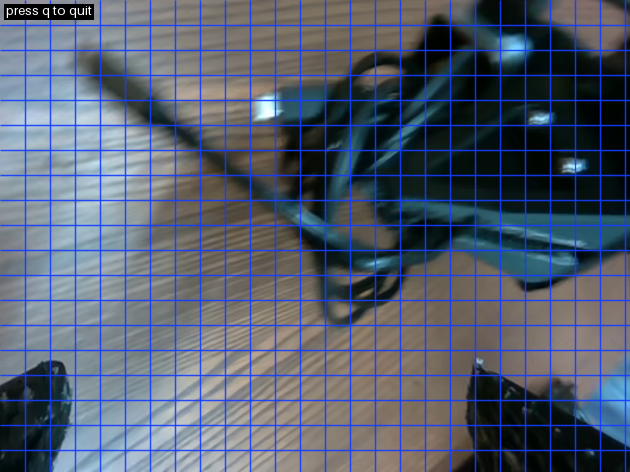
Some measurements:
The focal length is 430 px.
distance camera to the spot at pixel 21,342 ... 7.6 in.
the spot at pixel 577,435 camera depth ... 2.7 in.
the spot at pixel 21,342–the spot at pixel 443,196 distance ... 7.9 in.
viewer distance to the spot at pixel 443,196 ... 5.7 in.
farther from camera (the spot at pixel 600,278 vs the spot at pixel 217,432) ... The spot at pixel 600,278.
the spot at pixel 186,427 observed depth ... 9.7 in.
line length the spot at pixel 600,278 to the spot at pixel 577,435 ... 24.6 in.
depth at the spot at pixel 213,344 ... 10.1 in.
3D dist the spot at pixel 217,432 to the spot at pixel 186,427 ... 0.9 in.
